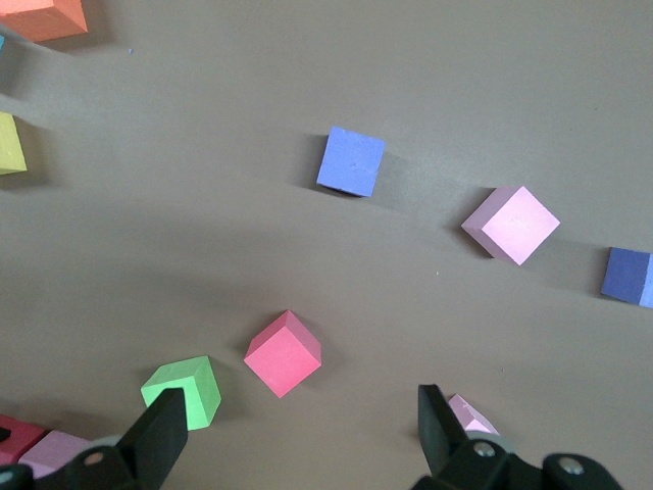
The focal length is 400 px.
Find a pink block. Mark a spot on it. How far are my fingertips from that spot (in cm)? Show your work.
Where the fingertips would meet: pixel (302, 390), depth ≈ 16.4 cm
Pink block: pixel (284, 352), depth ≈ 42.2 cm
Ahead = object depth - fingertip depth = 42.2 - 16.4 = 25.8 cm
Right of the fingertips ≈ -3.7 cm
Down from the fingertips ≈ 5.4 cm
Distance = √(ahead² + right² + down²) = √(25.8² + (-3.7)² + 5.4²) = 26.6 cm
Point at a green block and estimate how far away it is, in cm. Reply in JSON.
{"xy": [191, 375], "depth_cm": 42.7}
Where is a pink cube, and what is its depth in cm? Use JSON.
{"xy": [467, 415], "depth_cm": 45.0}
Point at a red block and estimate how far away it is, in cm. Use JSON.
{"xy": [26, 434], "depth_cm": 44.8}
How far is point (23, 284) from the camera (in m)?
0.462
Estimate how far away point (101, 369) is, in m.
0.477
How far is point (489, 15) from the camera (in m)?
0.444
